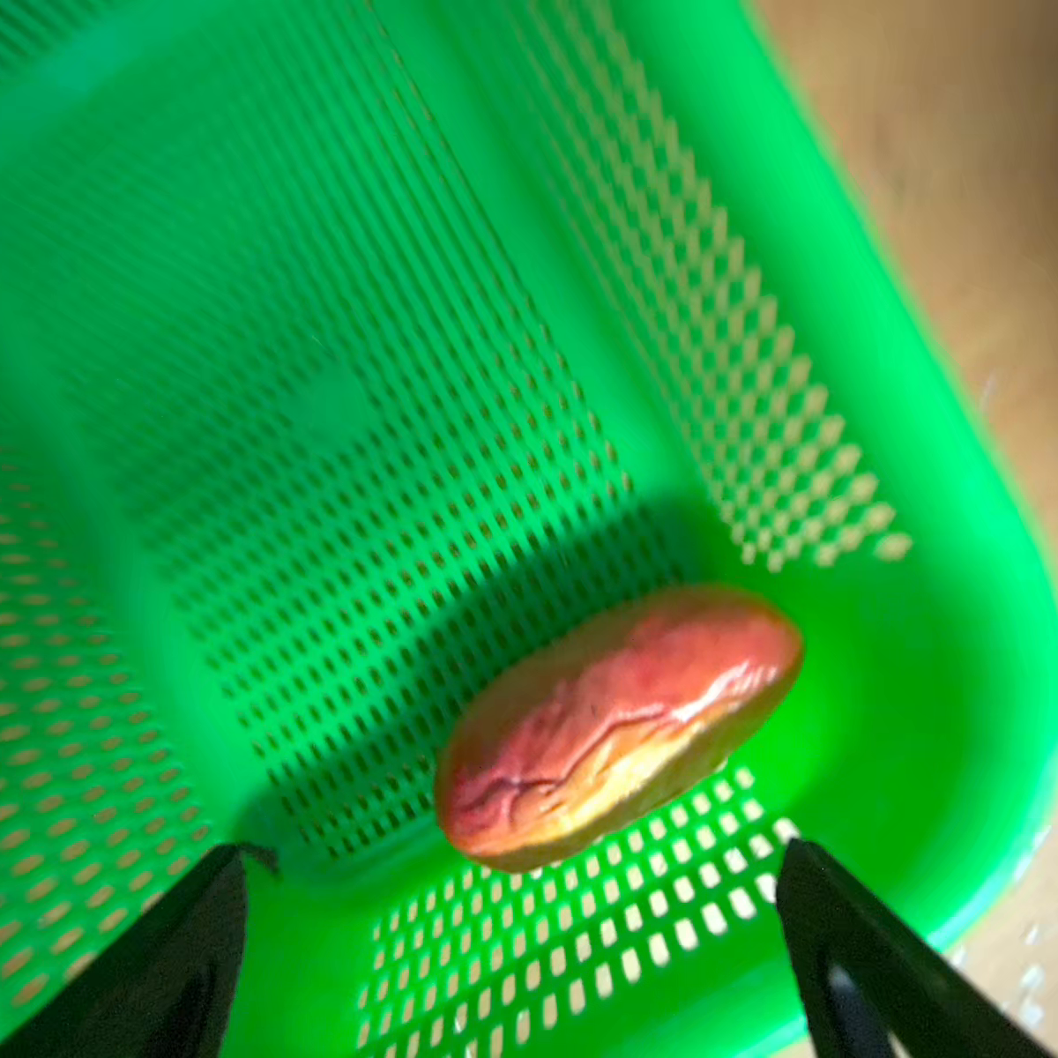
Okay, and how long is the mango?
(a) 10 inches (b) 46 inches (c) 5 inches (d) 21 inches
(c) 5 inches
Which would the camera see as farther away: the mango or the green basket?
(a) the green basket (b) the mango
(b) the mango
